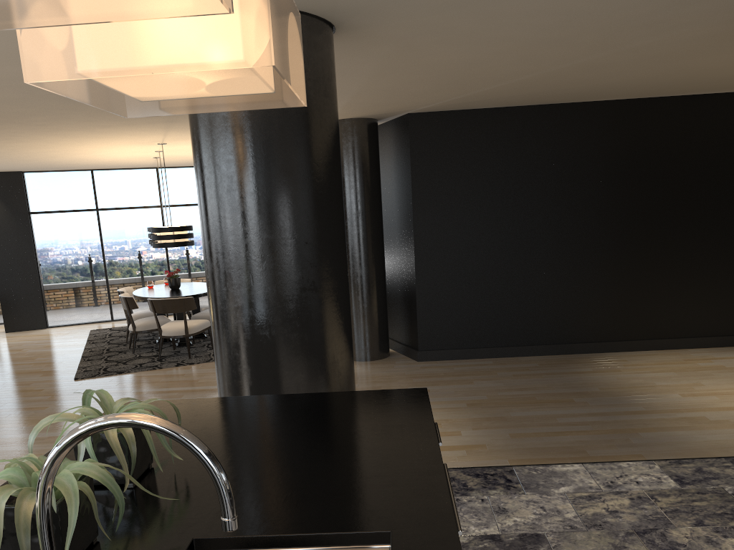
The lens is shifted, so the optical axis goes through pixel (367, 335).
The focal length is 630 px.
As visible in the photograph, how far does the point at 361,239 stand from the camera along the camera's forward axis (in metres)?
7.16

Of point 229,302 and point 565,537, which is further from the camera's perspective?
point 229,302

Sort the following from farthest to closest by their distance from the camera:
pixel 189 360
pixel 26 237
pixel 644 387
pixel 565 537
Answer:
1. pixel 26 237
2. pixel 189 360
3. pixel 644 387
4. pixel 565 537

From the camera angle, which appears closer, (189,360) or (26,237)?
(189,360)

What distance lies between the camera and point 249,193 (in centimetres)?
318

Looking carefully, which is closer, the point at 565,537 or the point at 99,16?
the point at 99,16

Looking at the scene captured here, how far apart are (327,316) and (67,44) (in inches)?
89.6

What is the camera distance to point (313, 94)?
3.31 metres

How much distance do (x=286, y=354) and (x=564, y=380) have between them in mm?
3663

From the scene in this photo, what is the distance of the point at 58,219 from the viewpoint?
11169 mm

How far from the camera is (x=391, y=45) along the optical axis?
13.0ft

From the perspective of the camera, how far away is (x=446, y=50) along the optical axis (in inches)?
164

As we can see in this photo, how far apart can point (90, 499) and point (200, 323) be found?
7.23 metres

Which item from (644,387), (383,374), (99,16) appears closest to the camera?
(99,16)

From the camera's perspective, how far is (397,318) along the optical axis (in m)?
7.74

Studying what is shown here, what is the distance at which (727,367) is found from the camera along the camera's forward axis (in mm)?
6284

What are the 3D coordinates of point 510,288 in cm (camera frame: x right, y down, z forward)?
(160, -53, 709)

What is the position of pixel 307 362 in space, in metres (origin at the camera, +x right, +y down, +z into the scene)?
(-0.32, 0.15, 3.46)

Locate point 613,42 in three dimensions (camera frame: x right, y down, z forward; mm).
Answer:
(1644, -1952, 4213)

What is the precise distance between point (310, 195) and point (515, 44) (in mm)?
1872

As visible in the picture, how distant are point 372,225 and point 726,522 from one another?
197 inches

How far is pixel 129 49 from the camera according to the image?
4.41 feet

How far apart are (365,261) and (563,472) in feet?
13.6
